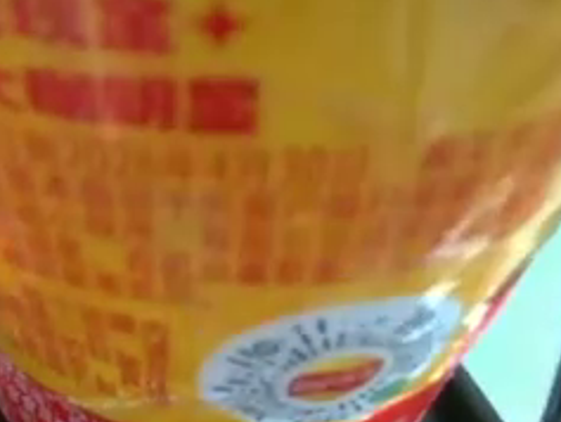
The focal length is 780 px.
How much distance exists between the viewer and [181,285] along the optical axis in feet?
0.146

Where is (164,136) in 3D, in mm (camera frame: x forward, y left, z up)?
(37, 6, 4)

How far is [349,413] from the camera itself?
0.059 meters

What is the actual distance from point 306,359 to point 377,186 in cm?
1.5

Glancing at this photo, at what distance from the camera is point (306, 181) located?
4.0 cm

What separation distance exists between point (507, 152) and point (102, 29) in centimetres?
2.2

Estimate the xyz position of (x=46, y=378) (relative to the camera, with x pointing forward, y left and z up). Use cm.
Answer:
(5.5, 1.7, -1.2)

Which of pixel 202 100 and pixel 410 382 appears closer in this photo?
pixel 202 100

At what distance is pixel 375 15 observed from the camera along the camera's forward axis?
0.114ft

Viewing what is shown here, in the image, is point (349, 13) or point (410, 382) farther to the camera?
point (410, 382)

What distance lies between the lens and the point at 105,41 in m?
0.034

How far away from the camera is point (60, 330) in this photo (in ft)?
0.162

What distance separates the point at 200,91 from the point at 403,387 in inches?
1.28

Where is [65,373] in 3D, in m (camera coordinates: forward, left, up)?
(0.053, 0.015, -0.012)

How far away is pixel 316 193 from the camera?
41 millimetres

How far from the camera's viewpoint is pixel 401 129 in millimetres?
39

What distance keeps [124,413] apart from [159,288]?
1.6 cm

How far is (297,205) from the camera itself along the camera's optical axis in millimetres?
41
